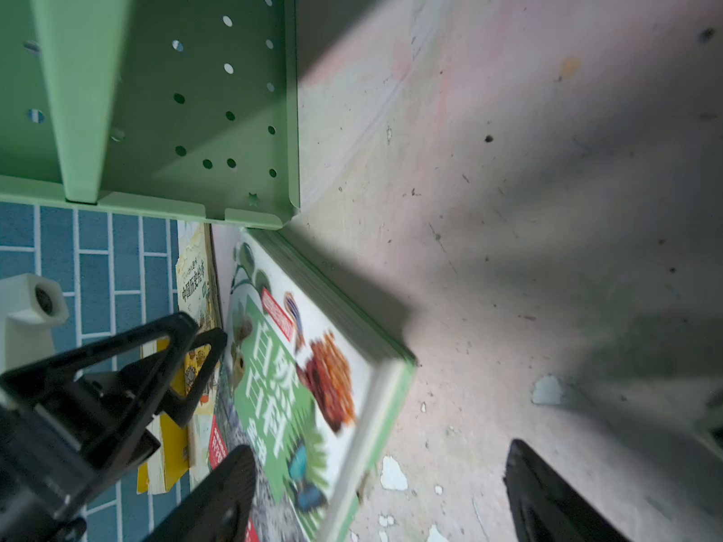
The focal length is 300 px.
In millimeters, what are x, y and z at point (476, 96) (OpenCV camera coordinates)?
(49, -68, 129)

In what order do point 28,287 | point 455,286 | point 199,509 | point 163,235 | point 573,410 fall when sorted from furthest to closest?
point 163,235, point 28,287, point 455,286, point 573,410, point 199,509

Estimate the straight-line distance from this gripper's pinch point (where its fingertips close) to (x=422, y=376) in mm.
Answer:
64

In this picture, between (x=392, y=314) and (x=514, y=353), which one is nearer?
(x=514, y=353)

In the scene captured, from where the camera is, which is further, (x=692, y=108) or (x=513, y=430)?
(x=513, y=430)

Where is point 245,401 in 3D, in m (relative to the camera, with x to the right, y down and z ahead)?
(-0.098, 0.105, 0.261)

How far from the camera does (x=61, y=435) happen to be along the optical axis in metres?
0.125

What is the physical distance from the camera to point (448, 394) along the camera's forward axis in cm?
13.8

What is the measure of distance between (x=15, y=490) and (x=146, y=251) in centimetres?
51.5

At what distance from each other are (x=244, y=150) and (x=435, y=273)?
0.160 meters

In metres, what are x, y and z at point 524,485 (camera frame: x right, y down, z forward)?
(0.042, 0.052, 0.075)

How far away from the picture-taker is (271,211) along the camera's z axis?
0.233 metres

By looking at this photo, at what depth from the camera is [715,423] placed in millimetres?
74

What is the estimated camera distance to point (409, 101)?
157 mm

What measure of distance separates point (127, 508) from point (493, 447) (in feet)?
2.076

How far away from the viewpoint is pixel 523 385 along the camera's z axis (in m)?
0.113

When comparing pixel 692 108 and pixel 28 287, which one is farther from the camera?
pixel 28 287

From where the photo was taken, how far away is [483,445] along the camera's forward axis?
0.411ft

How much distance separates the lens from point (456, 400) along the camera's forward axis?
0.135 metres

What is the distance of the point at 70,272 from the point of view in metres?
0.496

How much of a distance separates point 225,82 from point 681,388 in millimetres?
267

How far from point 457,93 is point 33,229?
62.8 centimetres

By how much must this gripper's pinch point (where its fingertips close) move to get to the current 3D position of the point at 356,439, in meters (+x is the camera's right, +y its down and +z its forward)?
(-0.005, 0.027, 0.062)

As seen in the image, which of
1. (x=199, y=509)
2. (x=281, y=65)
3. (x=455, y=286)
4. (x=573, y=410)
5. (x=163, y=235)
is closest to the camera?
(x=199, y=509)

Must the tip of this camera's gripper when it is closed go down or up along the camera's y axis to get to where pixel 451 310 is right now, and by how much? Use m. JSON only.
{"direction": "up", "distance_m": 0.037}

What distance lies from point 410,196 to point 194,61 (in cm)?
16.2

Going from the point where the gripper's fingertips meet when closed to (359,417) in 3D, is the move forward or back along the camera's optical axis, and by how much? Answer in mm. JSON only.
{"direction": "forward", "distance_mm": 57}
